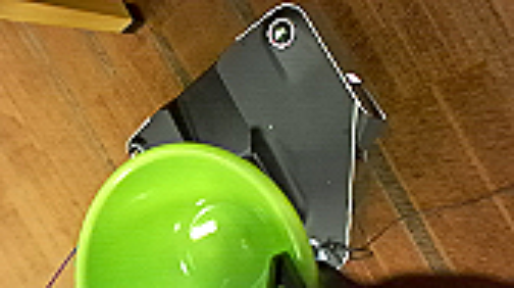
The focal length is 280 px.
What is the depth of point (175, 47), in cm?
98.6
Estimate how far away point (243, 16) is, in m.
0.864
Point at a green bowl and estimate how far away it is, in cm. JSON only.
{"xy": [194, 225], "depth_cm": 16.4}
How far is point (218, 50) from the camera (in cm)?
92.6
